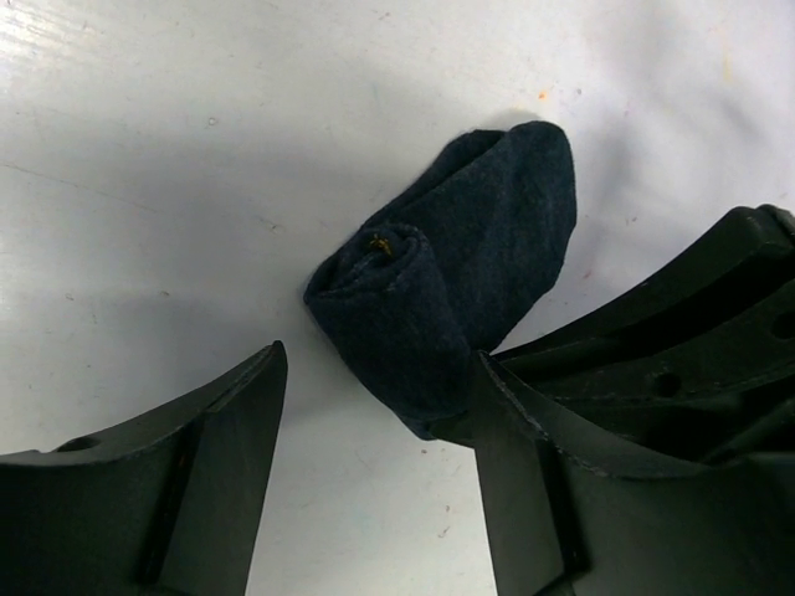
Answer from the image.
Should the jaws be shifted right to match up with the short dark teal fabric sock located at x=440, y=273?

Yes

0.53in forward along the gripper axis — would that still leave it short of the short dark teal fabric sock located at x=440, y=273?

Yes

